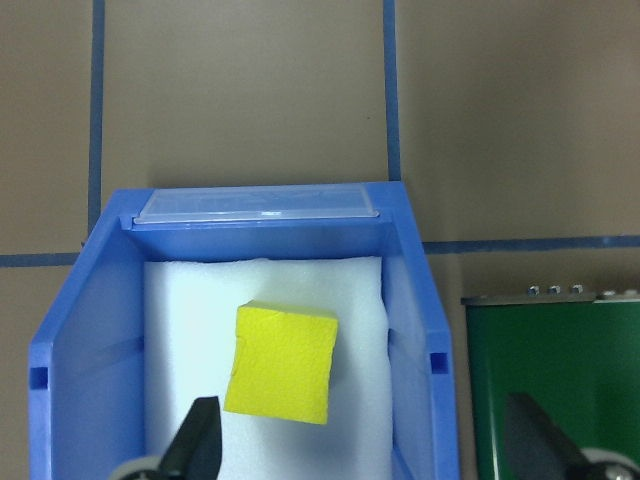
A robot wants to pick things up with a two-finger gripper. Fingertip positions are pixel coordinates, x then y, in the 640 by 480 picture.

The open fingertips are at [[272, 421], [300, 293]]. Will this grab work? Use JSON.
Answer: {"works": true}

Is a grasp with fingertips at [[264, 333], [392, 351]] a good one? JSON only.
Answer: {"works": false, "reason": "finger_hits_object"}

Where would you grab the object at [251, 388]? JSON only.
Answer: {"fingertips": [[225, 348], [346, 363]]}

